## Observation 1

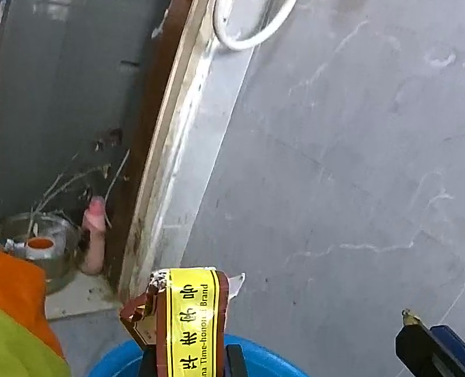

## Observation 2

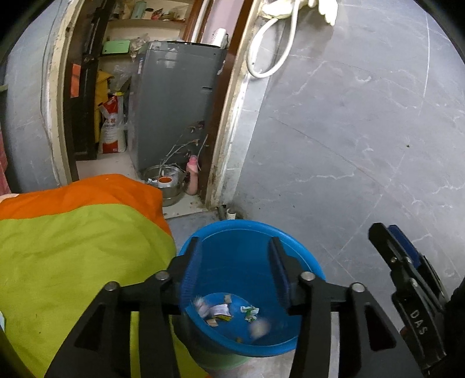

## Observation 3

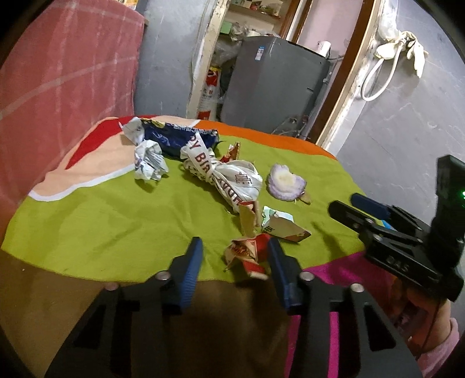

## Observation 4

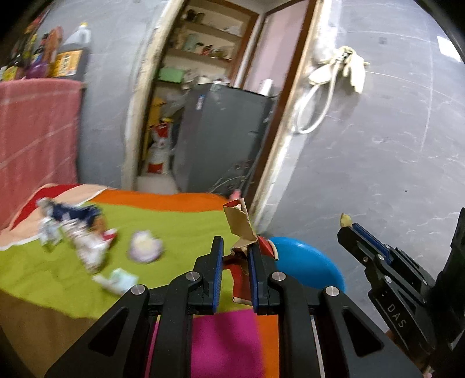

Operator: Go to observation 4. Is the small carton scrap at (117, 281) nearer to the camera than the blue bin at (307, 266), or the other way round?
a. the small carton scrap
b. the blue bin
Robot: a
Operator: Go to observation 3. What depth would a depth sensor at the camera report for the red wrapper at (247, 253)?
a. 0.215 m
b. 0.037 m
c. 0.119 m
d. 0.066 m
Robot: c
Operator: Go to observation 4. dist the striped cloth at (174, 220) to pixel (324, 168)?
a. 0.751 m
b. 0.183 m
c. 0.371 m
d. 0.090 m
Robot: a
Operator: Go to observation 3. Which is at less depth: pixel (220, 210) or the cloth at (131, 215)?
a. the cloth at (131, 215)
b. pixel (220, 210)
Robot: a
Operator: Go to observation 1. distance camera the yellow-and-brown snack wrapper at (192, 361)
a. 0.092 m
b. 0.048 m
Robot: a
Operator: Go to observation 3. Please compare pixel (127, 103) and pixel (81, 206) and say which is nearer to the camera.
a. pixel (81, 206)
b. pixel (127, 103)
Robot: a
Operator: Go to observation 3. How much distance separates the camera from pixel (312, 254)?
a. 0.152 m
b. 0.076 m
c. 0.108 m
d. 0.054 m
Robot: a
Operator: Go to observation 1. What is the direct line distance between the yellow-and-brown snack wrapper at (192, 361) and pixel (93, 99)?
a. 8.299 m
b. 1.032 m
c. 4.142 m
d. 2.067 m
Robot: b
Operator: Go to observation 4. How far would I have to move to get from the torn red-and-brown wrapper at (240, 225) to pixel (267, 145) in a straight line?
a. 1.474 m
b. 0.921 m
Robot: b
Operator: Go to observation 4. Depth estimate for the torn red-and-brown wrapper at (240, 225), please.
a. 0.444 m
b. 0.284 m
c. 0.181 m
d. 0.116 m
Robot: d
